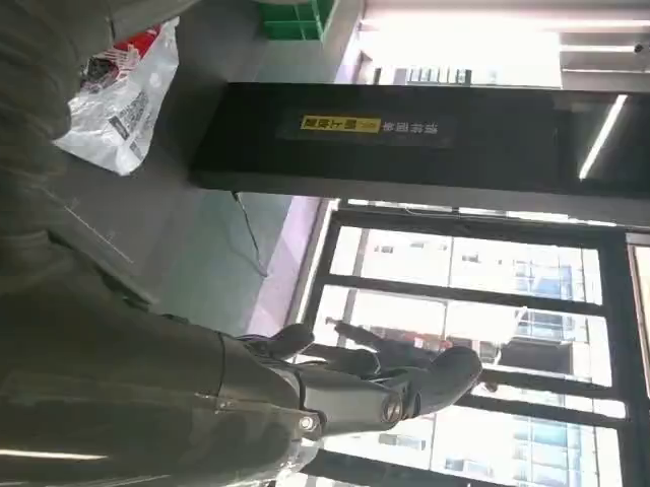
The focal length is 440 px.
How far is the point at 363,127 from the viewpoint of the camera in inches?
19.49

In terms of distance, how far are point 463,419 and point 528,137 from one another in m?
2.31

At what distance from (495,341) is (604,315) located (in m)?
0.65

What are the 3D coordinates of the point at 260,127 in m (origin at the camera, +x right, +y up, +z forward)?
(-0.074, 0.137, 0.528)

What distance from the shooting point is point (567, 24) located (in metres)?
2.93

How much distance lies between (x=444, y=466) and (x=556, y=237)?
1.59 m

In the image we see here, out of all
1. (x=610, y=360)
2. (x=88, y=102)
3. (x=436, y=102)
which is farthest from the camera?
(x=610, y=360)

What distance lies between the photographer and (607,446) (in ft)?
6.88

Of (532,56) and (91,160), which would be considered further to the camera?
(532,56)

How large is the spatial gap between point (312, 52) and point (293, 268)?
2134 millimetres

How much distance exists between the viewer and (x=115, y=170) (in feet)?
1.29

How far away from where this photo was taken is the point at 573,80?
115.24 inches

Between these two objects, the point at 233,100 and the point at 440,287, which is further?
the point at 440,287

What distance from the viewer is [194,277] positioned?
0.58m

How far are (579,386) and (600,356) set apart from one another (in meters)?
0.25

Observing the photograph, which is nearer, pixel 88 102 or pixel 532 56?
pixel 88 102

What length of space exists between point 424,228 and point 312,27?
100.51 inches

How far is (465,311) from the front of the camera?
2.76 metres

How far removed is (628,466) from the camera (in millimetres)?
2016

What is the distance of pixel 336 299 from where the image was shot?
3069mm

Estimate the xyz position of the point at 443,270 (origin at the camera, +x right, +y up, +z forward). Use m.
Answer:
(0.807, -0.184, 2.923)

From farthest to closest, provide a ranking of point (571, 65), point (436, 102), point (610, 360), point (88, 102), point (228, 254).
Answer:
1. point (571, 65)
2. point (610, 360)
3. point (228, 254)
4. point (436, 102)
5. point (88, 102)

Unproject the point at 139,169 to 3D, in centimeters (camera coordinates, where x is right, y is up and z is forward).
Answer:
(-17.7, 7.1, 44.0)
